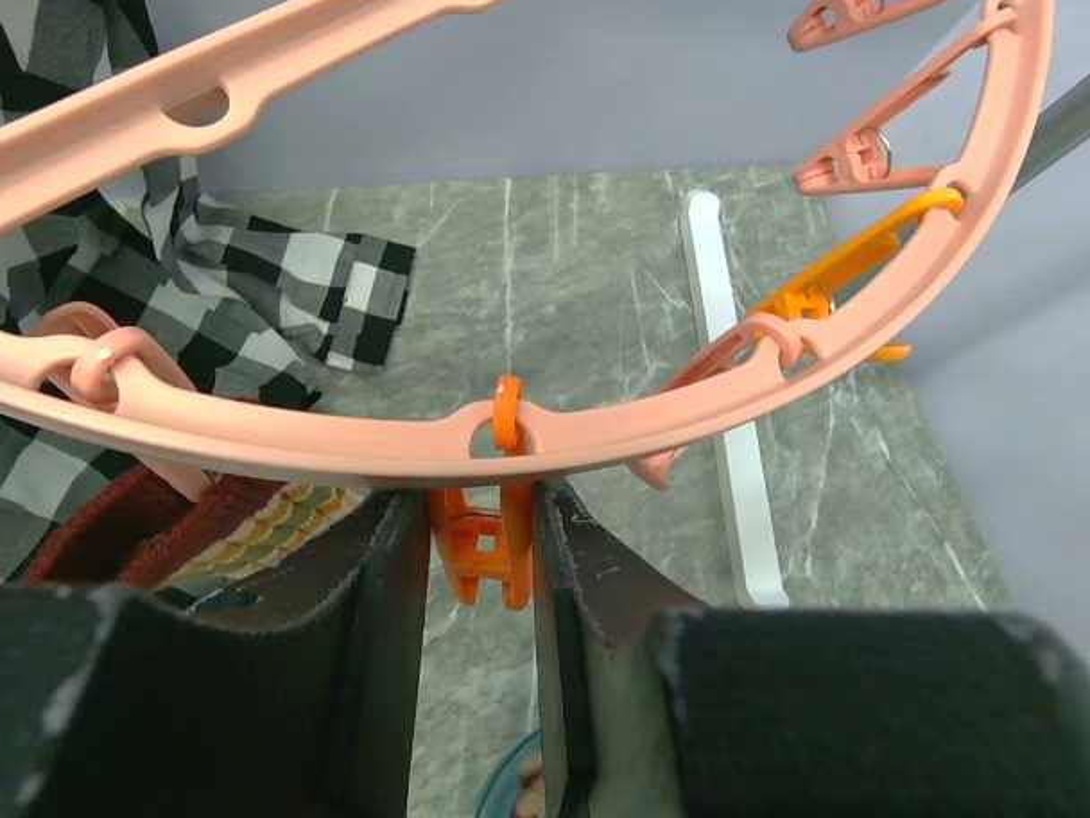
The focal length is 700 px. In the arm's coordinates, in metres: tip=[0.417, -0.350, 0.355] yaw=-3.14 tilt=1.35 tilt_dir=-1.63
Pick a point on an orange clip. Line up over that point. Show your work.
Orange clip: pixel (463, 522)
Spot straight below the gripper: (486, 475)
Gap right in the picture ≈ -0.005 m
Gap up in the picture ≈ -0.011 m
Picture right, in the arm's axes = (cos(yaw), sin(yaw)) = (cos(-3.14), sin(-3.14)) = (-1.000, -0.002)
Picture up, in the arm's axes = (-sin(yaw), cos(yaw)) = (0.002, -1.000)
Move = gap right × picture right + gap up × picture up = -0.005 × (-1.000, -0.002) + (-0.011) × (0.002, -1.000) = (0.005, 0.011) m
Target = tip + move = (0.417, -0.350) + (0.005, 0.011) = (0.422, -0.339) m
Length of the move = √(0.005² + 0.011²) = 0.012 m
Lined up to begin with (within 0.02 m)? 0.012 < 0.02, so yes
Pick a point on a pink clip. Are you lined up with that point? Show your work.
Pink clip: pixel (852, 0)
Spot straight below the gripper: (486, 475)
Gap right in the picture ≈ 0.126 m
Gap up in the picture ≈ 0.190 m
Picture right, in the arm's axes = (cos(yaw), sin(yaw)) = (cos(-3.14), sin(-3.14)) = (-1.000, -0.002)
Picture up, in the arm's axes = (-sin(yaw), cos(yaw)) = (0.002, -1.000)
Move = gap right × picture right + gap up × picture up = 0.126 × (-1.000, -0.002) + 0.190 × (0.002, -1.000) = (-0.126, -0.190) m
Target = tip + move = (0.417, -0.350) + (-0.126, -0.190) = (0.291, -0.540) m
Length of the move = √((-0.126)² + (-0.190)²) = 0.228 m
Lined up (within 0.02 m)? 0.228 ≥ 0.02, so no
